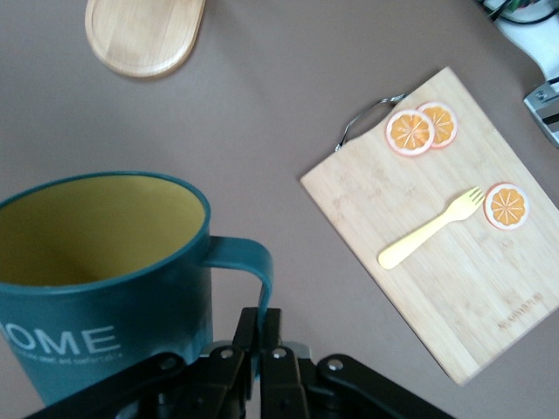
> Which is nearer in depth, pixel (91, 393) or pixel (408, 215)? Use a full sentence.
Measured from the camera, the closer of pixel (91, 393) and pixel (408, 215) is pixel (91, 393).
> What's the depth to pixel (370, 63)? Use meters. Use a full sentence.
Measured from the camera, pixel (370, 63) is 0.438 m away.
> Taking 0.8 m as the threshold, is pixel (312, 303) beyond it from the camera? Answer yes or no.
No
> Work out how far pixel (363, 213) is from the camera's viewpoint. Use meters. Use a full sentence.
Judging by eye, pixel (363, 213) is 0.420 m from the camera.
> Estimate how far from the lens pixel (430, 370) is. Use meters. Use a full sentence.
Pixel (430, 370) has a depth from the camera of 0.439 m.
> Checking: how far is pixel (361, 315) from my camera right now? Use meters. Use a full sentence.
The range from the camera to pixel (361, 315) is 0.436 m.
